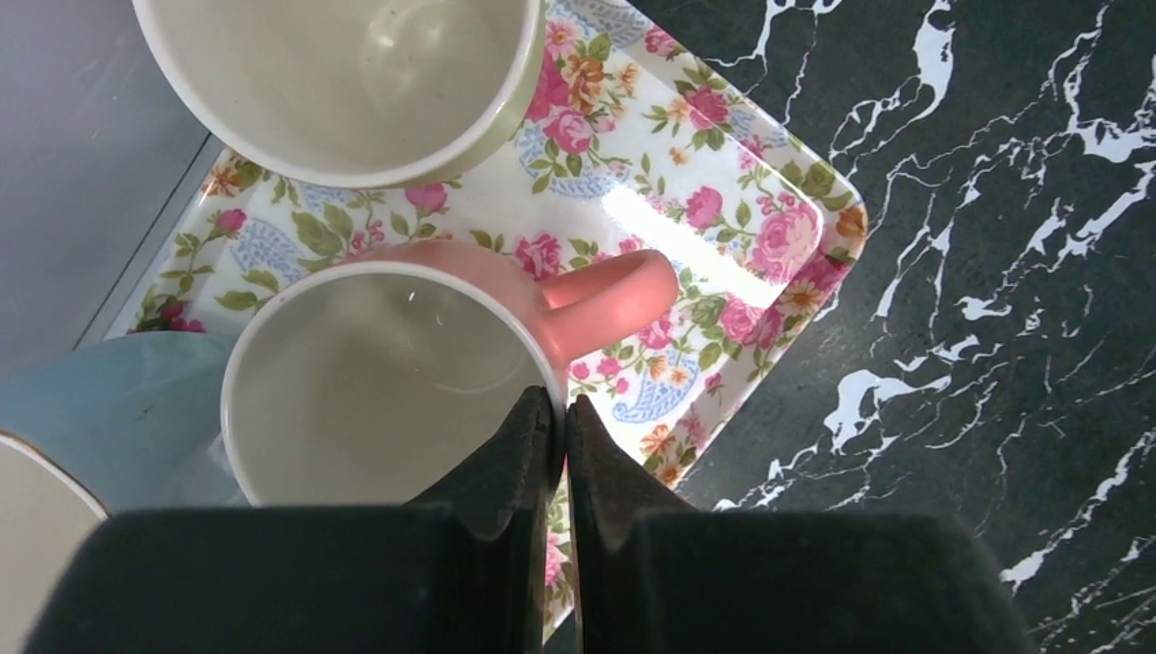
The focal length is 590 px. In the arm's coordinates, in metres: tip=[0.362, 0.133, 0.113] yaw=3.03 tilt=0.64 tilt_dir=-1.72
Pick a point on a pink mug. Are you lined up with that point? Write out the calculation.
Pink mug: pixel (387, 360)
Where the gripper would land if lowered straight down: (554, 323)
Gap right in the image ~ -0.050 m
Gap up in the image ~ 0.003 m
Image right, in the arm's axes = (cos(yaw), sin(yaw)) = (cos(3.03), sin(3.03)) = (-0.994, 0.111)
Image up, in the arm's axes = (-sin(yaw), cos(yaw)) = (-0.111, -0.994)
Move = gap right * image right + gap up * image up = -0.050 * (-0.994, 0.111) + 0.003 * (-0.111, -0.994) = (0.049, -0.009) m
Target = tip + move = (0.362, 0.133) + (0.049, -0.009) = (0.411, 0.124) m
Distance to move = sqrt(0.049**2 + (-0.009)**2) = 0.050 m
Lined up (within 0.02 m)? 0.050 >= 0.02, so no
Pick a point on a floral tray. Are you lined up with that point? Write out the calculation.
Floral tray: pixel (644, 162)
Where the gripper would land if lowered straight down: (554, 323)
Gap right in the image ~ 0.034 m
Gap up in the image ~ 0.063 m
Image right, in the arm's axes = (cos(yaw), sin(yaw)) = (cos(3.03), sin(3.03)) = (-0.994, 0.111)
Image up, in the arm's axes = (-sin(yaw), cos(yaw)) = (-0.111, -0.994)
Move = gap right * image right + gap up * image up = 0.034 * (-0.994, 0.111) + 0.063 * (-0.111, -0.994) = (-0.041, -0.059) m
Target = tip + move = (0.362, 0.133) + (-0.041, -0.059) = (0.321, 0.074) m
Distance to move = sqrt((-0.041)**2 + (-0.059)**2) = 0.072 m
Lined up (within 0.02 m)? 0.072 >= 0.02, so no
